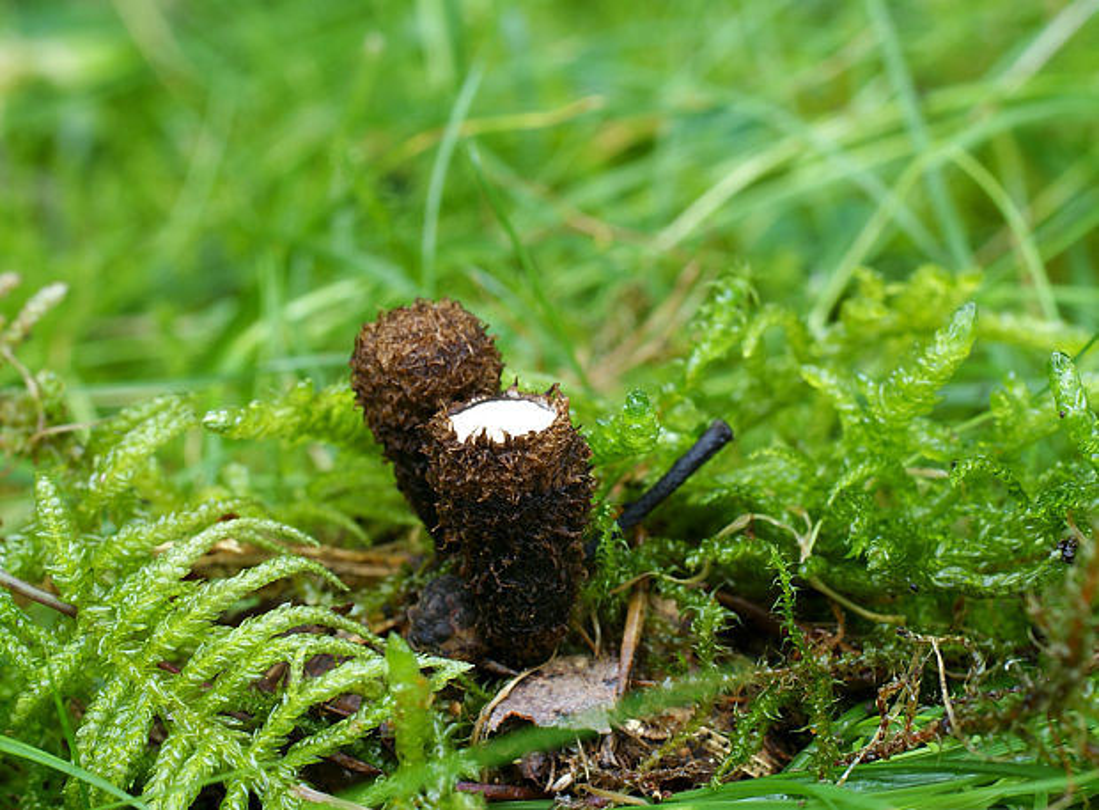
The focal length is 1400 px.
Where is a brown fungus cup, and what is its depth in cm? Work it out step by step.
Position in the image: (514, 514)
Opposite edges: (500, 394), (532, 663)
Apparent size = √((532 - 500)² + (663 - 394)²) = 271 px
True size ≈ 1.2 cm
Depth = focal length × true size / apparent size = 1400 × 1.2 / 271 = 6.2 cm
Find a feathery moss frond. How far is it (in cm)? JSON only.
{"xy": [296, 419], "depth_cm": 7.5}
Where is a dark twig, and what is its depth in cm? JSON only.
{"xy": [670, 479], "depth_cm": 7.1}
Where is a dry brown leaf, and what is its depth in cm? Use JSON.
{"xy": [559, 695], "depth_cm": 6.7}
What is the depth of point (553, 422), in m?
0.062
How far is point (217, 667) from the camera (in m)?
0.065
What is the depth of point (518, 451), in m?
0.061
